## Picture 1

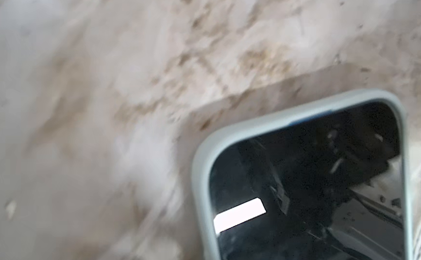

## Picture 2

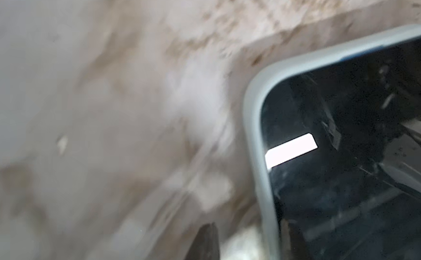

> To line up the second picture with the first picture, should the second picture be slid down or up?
Down
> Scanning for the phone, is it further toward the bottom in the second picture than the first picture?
No
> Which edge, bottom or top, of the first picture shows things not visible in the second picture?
Top
